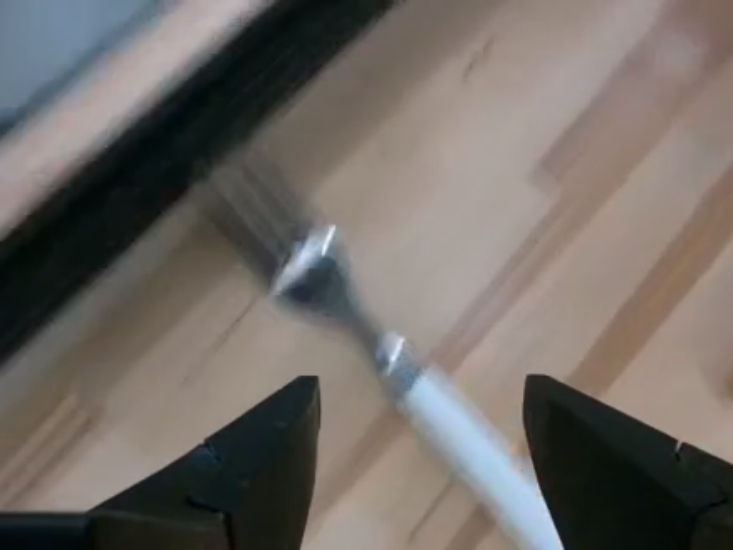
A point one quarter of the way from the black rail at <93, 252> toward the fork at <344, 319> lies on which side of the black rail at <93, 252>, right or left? Right
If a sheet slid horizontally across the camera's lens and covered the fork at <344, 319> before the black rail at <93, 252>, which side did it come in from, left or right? Right
